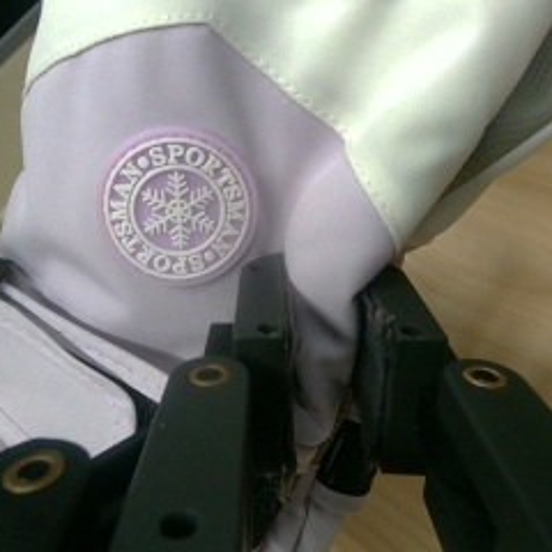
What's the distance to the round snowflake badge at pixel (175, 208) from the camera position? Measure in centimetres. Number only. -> 9.1
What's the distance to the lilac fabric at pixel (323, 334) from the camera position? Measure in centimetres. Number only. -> 9.5
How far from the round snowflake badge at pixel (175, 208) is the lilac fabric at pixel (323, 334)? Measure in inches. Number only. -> 1.4
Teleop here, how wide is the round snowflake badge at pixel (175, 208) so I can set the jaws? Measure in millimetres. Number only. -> 27
